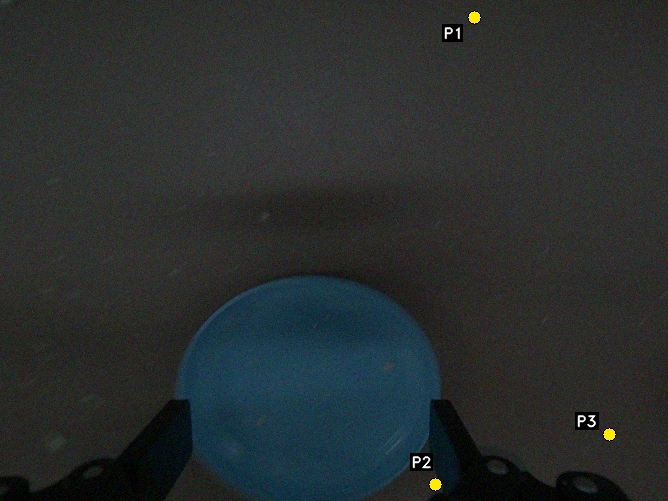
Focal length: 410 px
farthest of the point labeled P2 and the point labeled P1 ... The point labeled P2
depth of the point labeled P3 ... 37cm
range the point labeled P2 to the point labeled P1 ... 39cm
